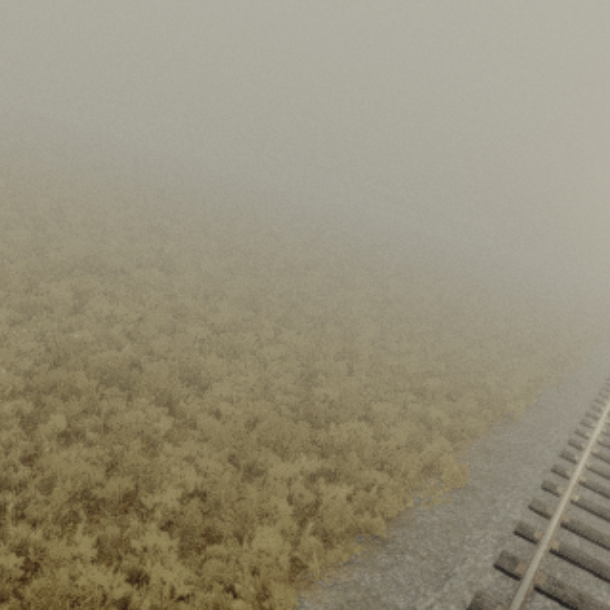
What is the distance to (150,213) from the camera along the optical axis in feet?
99.7

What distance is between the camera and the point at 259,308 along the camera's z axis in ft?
63.4

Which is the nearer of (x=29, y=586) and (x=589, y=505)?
(x=29, y=586)

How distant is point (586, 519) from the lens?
10125 mm

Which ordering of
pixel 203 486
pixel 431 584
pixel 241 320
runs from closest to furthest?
pixel 431 584 < pixel 203 486 < pixel 241 320

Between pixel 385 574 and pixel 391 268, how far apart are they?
28.3 metres

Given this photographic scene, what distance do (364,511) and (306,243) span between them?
1054 inches

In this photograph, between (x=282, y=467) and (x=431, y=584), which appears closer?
(x=431, y=584)

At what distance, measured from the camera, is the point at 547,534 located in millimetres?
8777

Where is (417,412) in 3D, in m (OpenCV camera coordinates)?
(2.74, 2.54, 14.29)

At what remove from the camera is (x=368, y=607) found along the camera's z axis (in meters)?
6.96

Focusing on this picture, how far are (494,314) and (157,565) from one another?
2460 centimetres

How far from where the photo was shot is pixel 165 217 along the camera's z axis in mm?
30741

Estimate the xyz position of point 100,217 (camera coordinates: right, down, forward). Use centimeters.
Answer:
(-743, -328, 2400)

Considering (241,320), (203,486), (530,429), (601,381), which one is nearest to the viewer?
(203,486)

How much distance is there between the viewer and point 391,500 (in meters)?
9.22

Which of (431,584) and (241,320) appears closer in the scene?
(431,584)

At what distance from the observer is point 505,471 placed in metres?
11.6

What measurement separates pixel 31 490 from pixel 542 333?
987 inches
